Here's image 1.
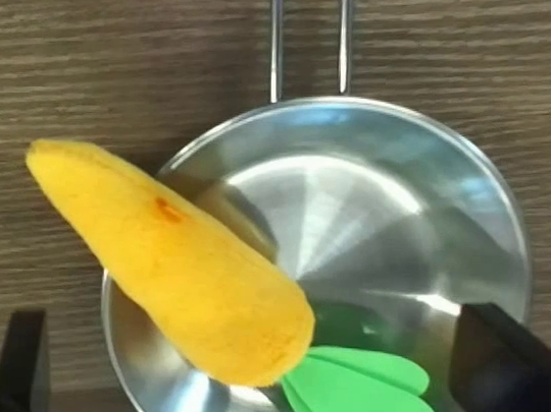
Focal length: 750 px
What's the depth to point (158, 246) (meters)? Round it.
0.21 metres
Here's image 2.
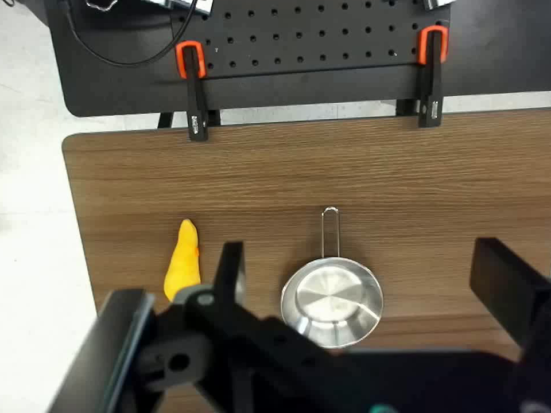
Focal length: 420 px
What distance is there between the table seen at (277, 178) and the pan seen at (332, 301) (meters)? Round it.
0.19 metres
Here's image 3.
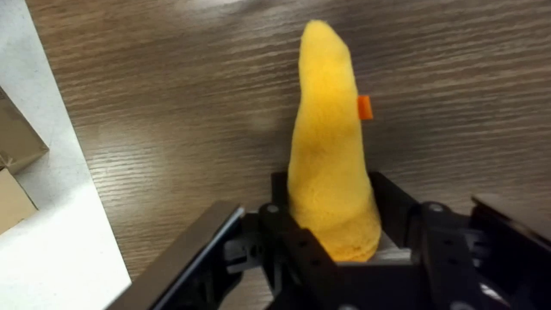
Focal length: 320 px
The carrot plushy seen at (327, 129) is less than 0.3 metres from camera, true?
yep
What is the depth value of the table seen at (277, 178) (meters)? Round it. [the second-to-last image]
0.53 metres
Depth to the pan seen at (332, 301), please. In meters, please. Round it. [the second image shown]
0.58 metres
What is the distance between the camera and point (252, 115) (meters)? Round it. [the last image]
0.17 metres
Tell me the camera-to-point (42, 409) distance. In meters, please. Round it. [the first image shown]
0.13 metres
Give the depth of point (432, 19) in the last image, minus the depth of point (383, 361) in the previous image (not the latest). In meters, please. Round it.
0.05 metres
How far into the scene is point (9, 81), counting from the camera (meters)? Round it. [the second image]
1.20 metres
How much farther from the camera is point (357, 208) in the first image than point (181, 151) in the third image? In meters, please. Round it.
0.08 metres
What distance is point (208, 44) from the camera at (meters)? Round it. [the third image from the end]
0.25 metres
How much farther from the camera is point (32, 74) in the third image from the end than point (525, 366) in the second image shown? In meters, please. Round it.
0.16 metres
